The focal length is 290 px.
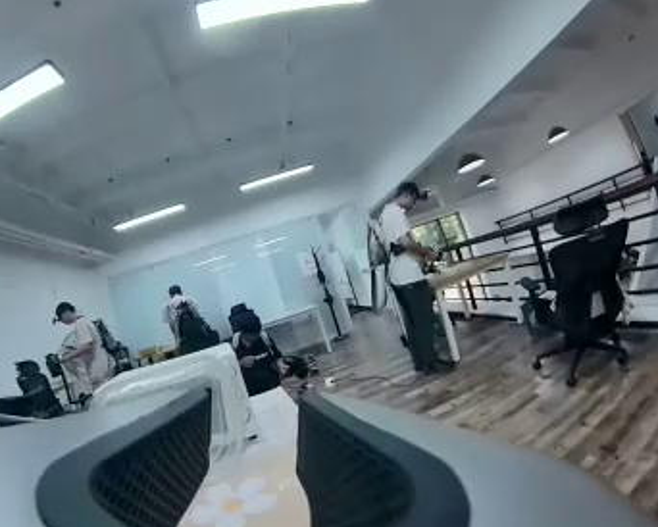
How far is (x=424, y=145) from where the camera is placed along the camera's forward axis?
3514mm

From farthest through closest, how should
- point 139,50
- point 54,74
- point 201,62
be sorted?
1. point 201,62
2. point 139,50
3. point 54,74

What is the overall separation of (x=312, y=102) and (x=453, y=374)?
3.912 m

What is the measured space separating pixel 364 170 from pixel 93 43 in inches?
175.46

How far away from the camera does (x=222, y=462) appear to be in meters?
0.640

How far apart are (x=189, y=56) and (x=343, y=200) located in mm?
3634

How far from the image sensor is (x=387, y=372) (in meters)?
2.878

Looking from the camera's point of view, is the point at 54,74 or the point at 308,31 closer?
the point at 54,74

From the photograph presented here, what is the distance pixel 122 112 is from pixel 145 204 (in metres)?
2.482

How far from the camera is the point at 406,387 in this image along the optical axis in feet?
7.877

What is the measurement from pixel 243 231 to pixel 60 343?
357.2 centimetres

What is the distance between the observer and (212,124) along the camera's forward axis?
3.548 metres

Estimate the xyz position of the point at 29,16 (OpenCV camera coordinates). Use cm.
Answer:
(-208.0, -188.4, 97.6)

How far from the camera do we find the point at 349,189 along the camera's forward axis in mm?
5465

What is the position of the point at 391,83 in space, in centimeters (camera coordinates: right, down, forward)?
(91.7, -233.7, 353.7)

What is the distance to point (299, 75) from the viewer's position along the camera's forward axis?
333.8 centimetres

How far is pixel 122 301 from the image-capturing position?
14.967ft

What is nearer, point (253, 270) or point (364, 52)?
point (364, 52)

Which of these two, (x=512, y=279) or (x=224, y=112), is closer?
(x=512, y=279)

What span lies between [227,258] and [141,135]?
2577 mm

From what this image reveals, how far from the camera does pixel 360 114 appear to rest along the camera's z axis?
4.559m

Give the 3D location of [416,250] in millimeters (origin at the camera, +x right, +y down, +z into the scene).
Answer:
(750, -103, 2527)

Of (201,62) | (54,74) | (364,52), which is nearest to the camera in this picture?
(54,74)
